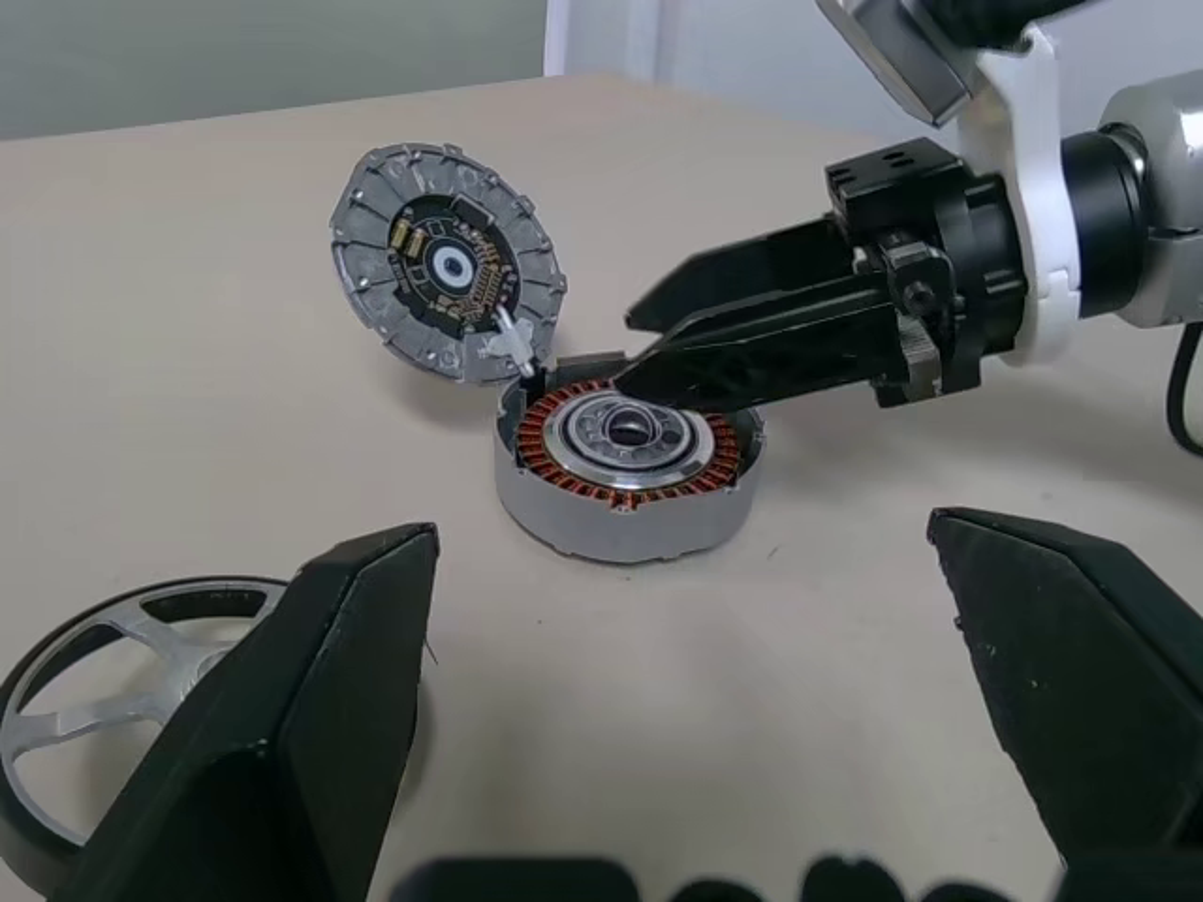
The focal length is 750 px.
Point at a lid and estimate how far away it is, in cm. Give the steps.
Pixel: (444, 258)
Endpoints: (344, 195), (552, 334)
Size in pixels = √((552 - 344)² + (334 - 195)²) = 250 px
True size ≈ 8.2 cm
Depth = focal length · true size / size in pixels = 750 · 8.2 / 250 = 24.6 cm
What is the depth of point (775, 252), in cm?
22.0
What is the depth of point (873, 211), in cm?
18.1
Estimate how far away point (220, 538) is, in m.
0.213
